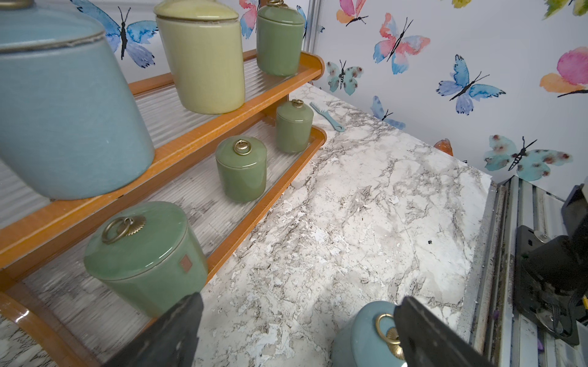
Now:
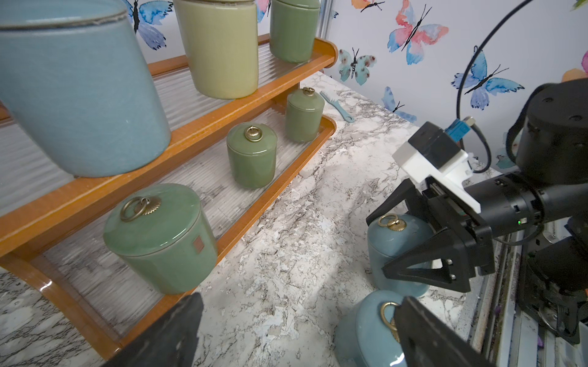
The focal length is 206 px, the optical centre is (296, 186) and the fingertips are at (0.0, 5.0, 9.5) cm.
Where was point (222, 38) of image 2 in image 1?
[206, 55]
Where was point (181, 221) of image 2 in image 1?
[167, 240]
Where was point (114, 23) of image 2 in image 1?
[90, 44]
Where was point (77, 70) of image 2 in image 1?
[50, 92]
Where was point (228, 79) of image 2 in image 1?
[214, 94]
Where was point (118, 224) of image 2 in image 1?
[99, 247]
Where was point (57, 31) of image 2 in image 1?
[27, 54]
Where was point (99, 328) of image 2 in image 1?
[79, 359]
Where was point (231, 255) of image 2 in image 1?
[222, 272]
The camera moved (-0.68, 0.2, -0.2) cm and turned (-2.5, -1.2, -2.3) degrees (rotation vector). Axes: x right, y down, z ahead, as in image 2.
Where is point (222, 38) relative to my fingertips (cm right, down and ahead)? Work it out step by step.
Same point in image 1: (206, 55)
Lens distortion: small
Without the rotation = (206, 55) rotated by (2.5, 1.2, 2.3) degrees = (214, 40)
Parallax in x = 214 - 222 = -8 px, too small to triangulate
Estimated depth ≈ 19.5 cm
Right of the camera ≈ -7.1 cm
Down from the camera ≈ -13.1 cm
From the fingertips = (right, down, depth) - fingertips = (-7.1, -13.1, 19.5) - (0.0, 5.0, 9.5) = (-7.1, -18.1, 10.0) cm
Between the fingers? no
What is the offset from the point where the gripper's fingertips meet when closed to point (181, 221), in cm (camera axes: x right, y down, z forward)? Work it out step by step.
Same point in image 1: (167, 240)
Lens distortion: small
Without the rotation = (167, 240) rotated by (2.5, 1.2, 2.3) degrees = (172, 225)
Parallax in x = 172 - 181 = -9 px, too small to triangulate
Estimated depth ≈ 18.4 cm
Right of the camera ≈ -10.3 cm
Down from the camera ≈ 2.9 cm
From the fingertips = (right, down, depth) - fingertips = (-10.3, 2.9, 18.4) - (0.0, 5.0, 9.5) = (-10.3, -2.1, 8.9) cm
Between the fingers? no
